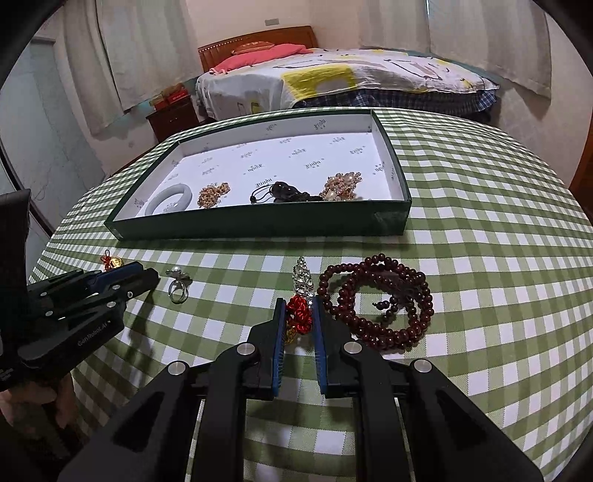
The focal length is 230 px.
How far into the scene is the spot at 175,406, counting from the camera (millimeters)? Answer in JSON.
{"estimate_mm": 48}

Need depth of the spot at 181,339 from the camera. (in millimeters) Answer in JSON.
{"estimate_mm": 138}

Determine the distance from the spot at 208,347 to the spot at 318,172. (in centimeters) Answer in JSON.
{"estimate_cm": 19.5}

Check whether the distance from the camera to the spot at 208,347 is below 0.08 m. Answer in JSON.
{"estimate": false}

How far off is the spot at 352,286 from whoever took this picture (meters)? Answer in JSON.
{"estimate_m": 0.137}

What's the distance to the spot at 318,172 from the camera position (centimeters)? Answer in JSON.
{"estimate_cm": 23.4}

